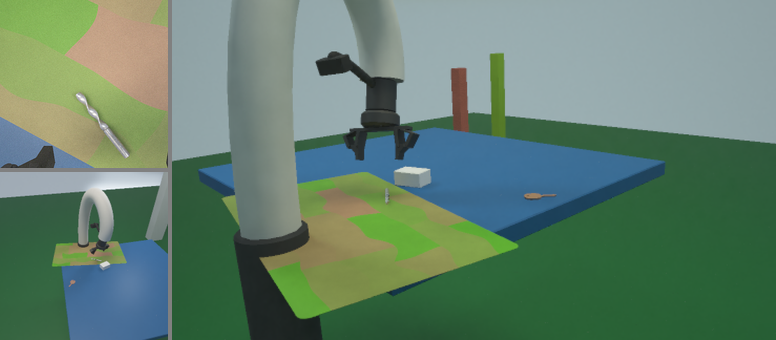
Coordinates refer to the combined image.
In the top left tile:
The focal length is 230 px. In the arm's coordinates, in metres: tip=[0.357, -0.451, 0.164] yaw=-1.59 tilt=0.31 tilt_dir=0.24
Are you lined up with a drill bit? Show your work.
Drill bit: pixel (104, 126)
Going straight down, the gripper lands at: (116, 126)
Error right in the picture ≈ -0.010 m
Error up in the picture ≈ 0.000 m
Picture right, in the arm's axes = (cos(yaw), sin(yaw)) = (cos(-1.59), sin(-1.59)) = (-0.019, -1.000)
Picture up, in the arm's axes = (-sin(yaw), cos(yaw)) = (1.000, -0.019)
Move = error right · picture right + error up · picture up = -0.010 · (-0.019, -1.000) + 0.000 · (1.000, -0.019) = (0.000, 0.010) m
New position = tip + move = (0.357, -0.451) + (0.000, 0.010) = (0.357, -0.441) m
Distance to move = √(0.000² + 0.010²) = 0.010 m
Lined up (within 0.02 m)? 0.010 < 0.02, so yes
